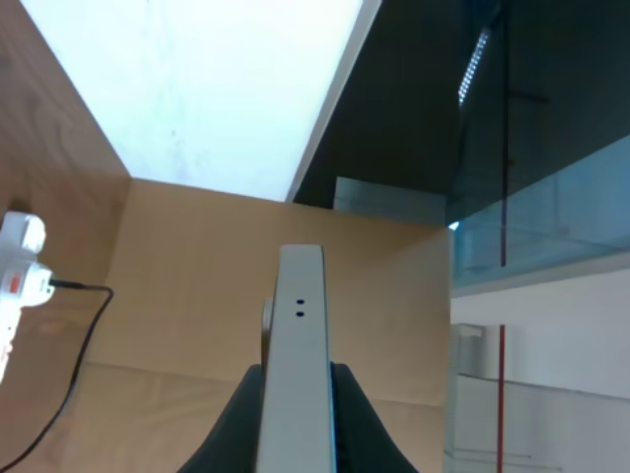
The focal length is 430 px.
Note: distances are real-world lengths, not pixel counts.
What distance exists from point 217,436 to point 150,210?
0.958 metres

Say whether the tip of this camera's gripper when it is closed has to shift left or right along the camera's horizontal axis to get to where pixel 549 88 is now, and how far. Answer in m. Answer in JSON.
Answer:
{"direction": "right", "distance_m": 0.319}

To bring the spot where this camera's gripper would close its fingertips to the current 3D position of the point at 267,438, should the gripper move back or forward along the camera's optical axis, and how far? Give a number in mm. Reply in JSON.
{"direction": "back", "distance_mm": 32}

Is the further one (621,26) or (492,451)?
(492,451)

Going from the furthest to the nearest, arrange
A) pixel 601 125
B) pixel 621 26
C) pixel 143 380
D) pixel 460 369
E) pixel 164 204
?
pixel 460 369 → pixel 164 204 → pixel 143 380 → pixel 601 125 → pixel 621 26

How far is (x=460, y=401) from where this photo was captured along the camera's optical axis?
9.976ft

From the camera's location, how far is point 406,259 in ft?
3.275

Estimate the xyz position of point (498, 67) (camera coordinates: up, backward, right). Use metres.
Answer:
(0.218, -0.556, 0.236)

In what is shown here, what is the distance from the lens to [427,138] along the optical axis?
2.519 feet

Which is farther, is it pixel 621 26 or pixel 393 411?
pixel 393 411

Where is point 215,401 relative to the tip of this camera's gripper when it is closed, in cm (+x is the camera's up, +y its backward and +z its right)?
(-30.6, -77.4, -20.1)

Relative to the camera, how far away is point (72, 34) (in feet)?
1.632

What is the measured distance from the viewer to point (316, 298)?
9.3cm

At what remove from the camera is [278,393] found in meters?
0.070

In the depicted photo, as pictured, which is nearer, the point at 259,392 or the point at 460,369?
the point at 259,392

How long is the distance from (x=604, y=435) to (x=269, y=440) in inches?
113.89

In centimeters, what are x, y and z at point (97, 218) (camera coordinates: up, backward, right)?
(3.4, -79.7, -41.5)

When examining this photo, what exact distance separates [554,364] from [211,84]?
8.746ft

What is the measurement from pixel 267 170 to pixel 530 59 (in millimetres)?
486

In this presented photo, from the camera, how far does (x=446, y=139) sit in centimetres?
76.0

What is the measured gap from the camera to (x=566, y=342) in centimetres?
248.0

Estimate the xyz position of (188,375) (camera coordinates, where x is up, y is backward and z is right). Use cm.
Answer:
(-28.8, -87.5, -26.4)

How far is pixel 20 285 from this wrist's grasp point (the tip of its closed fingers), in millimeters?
488

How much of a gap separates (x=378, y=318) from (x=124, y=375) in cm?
55.2

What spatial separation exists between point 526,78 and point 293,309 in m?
0.598

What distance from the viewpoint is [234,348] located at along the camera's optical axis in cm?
89.9

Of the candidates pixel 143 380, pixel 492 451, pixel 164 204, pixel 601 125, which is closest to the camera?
pixel 601 125
